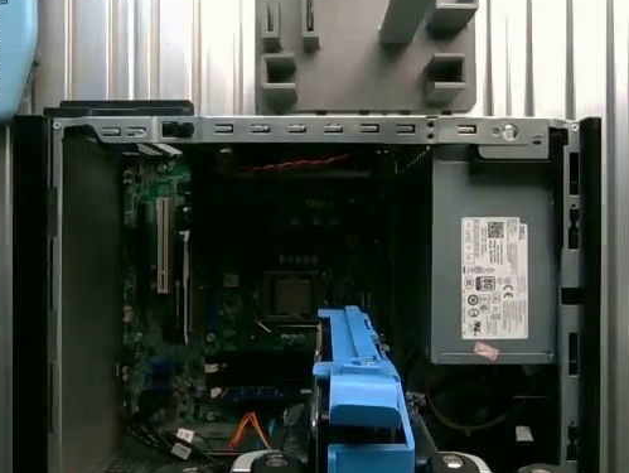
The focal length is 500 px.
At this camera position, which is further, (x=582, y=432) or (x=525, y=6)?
(x=525, y=6)

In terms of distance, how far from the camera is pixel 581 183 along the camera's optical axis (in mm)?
302

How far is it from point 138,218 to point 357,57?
25.1 centimetres

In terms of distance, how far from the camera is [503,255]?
0.313 m

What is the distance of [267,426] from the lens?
431 mm

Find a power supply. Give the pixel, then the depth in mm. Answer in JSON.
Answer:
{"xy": [496, 262], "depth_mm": 314}

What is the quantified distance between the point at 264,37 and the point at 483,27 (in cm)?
20.9

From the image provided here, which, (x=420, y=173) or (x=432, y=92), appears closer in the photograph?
(x=420, y=173)

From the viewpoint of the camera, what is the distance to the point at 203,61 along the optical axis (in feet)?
1.548

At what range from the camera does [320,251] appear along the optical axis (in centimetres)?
45.4

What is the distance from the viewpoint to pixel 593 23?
1.529 feet

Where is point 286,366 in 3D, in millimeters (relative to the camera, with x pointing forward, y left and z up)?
(450, 25, -117)

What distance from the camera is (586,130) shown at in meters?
0.299

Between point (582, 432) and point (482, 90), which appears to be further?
point (482, 90)

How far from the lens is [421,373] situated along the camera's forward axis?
0.458 metres

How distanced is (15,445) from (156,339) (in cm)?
16.2

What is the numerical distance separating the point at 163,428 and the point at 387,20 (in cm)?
40.7

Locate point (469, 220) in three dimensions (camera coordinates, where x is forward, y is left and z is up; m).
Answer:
(0.314, -0.098, 0.010)
